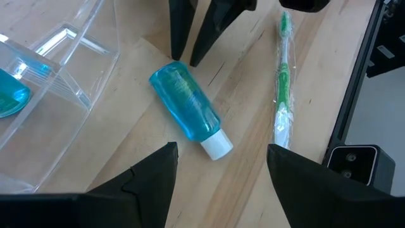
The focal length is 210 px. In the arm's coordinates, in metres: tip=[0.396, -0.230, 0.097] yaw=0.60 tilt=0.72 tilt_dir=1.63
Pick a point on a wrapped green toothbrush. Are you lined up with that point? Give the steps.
Wrapped green toothbrush: pixel (282, 82)
Where the gripper would land if lowered vertically: (180, 158)
Offset right in the picture ≈ 0.108 m
Offset up in the picture ≈ 0.081 m
Picture right, in the arm's axes = (cos(yaw), sin(yaw)) = (cos(0.60), sin(0.60)) = (0.825, 0.565)
Picture up, in the arm's axes = (-sin(yaw), cos(yaw)) = (-0.565, 0.825)
Move = offset right × picture right + offset up × picture up = 0.108 × (0.825, 0.565) + 0.081 × (-0.565, 0.825) = (0.043, 0.128) m
New position = tip + move = (0.396, -0.230) + (0.043, 0.128) = (0.439, -0.102) m
Length of the move = √(0.043² + 0.128²) = 0.135 m
Lined up (within 0.02 m)? 0.135 ≥ 0.02, so no
